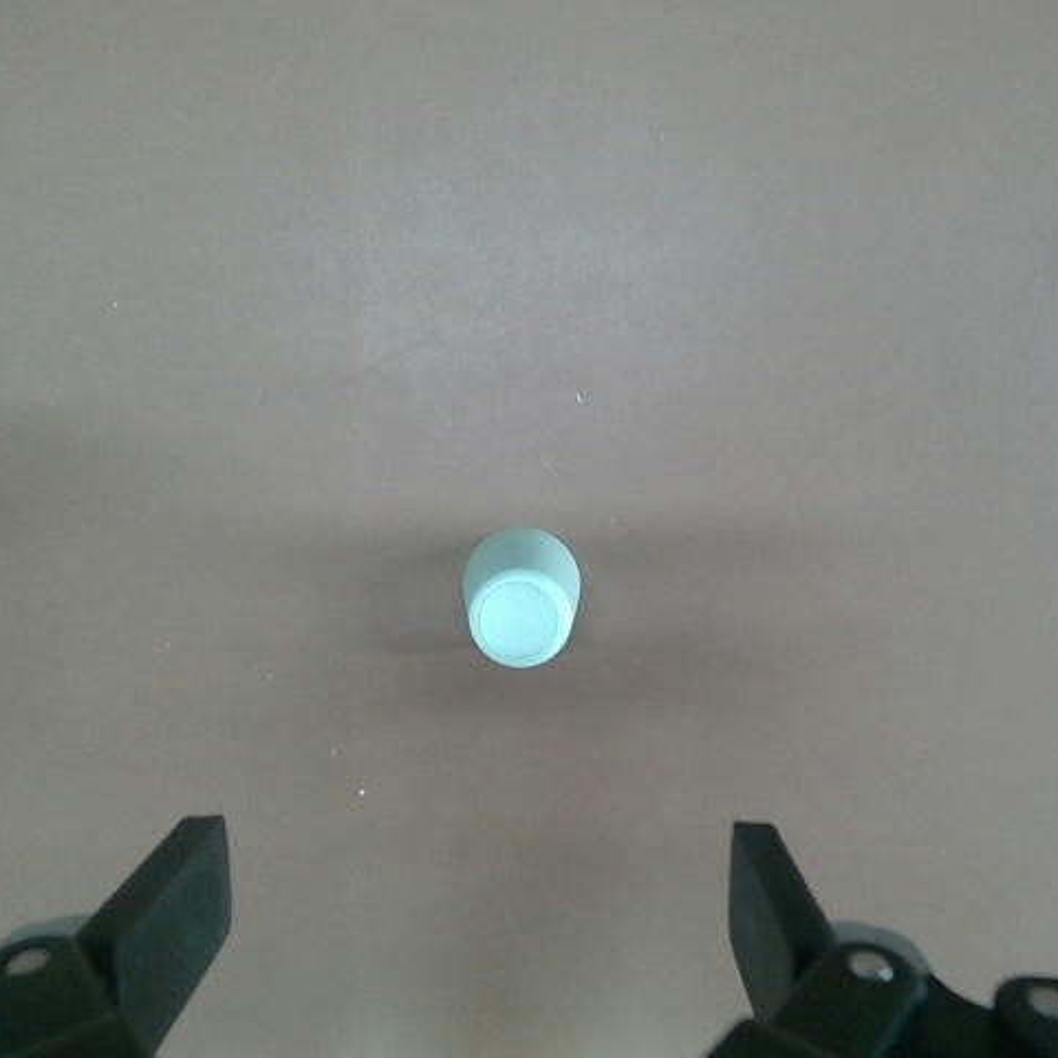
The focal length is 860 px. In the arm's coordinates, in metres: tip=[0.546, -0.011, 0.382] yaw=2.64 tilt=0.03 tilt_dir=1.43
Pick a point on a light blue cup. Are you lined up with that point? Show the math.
Light blue cup: pixel (523, 574)
Going straight down, the gripper lands at: (515, 559)
Gap right in the picture ≈ 0.004 m
Gap up in the picture ≈ -0.006 m
Picture right, in the arm's axes = (cos(yaw), sin(yaw)) = (cos(2.64), sin(2.64)) = (-0.877, 0.481)
Picture up, in the arm's axes = (-sin(yaw), cos(yaw)) = (-0.481, -0.877)
Move = gap right × picture right + gap up × picture up = 0.004 × (-0.877, 0.481) + (-0.006) × (-0.481, -0.877) = (-0.001, 0.007) m
Target = tip + move = (0.546, -0.011) + (-0.001, 0.007) = (0.545, -0.004) m
Length of the move = √((-0.001)² + 0.007²) = 0.007 m
Lined up (within 0.02 m)? 0.007 < 0.02, so yes
